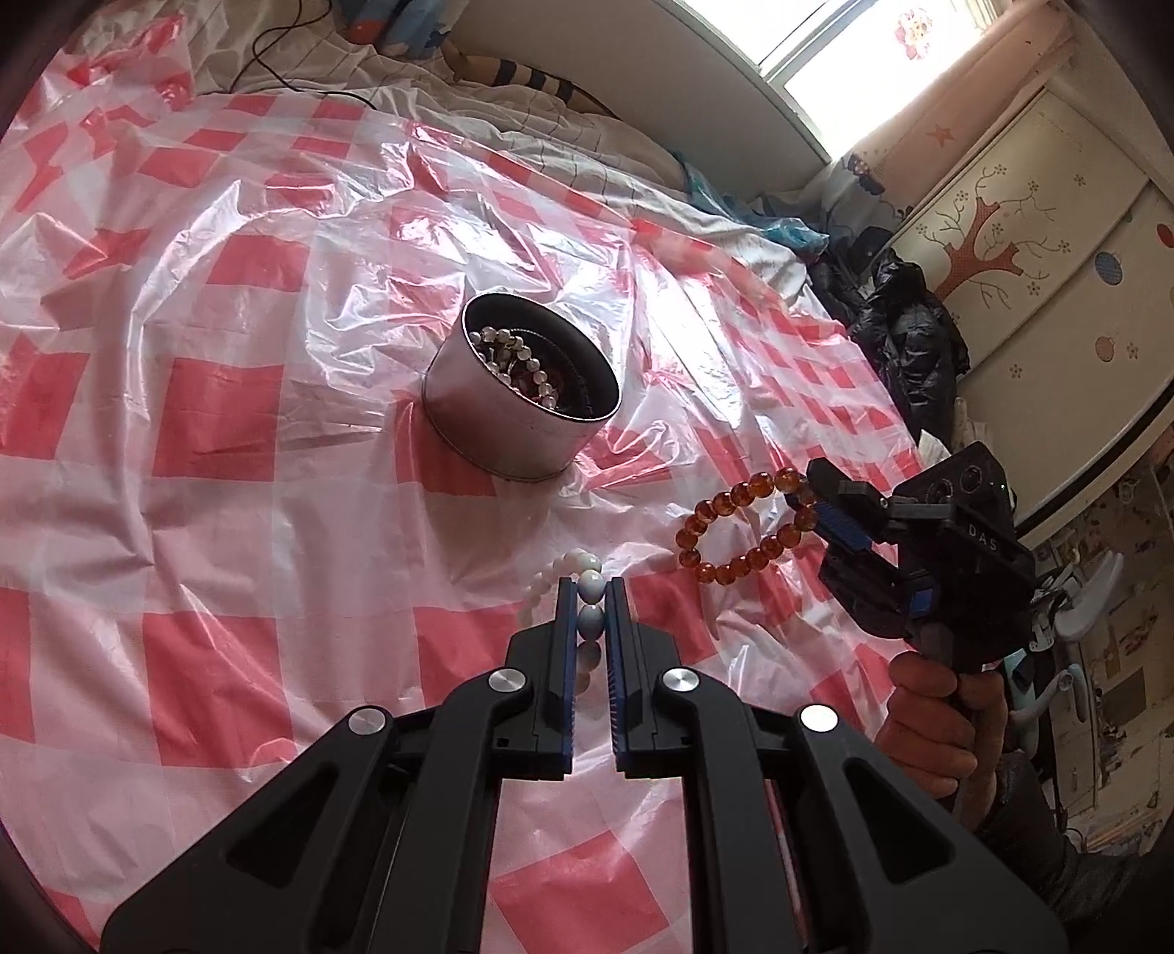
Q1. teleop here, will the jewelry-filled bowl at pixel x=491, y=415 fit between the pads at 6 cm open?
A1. No.

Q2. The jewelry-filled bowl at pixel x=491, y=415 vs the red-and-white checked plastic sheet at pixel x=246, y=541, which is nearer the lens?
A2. The red-and-white checked plastic sheet.

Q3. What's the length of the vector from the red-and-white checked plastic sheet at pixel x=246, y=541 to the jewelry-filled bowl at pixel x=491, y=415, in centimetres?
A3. 12.0 cm.

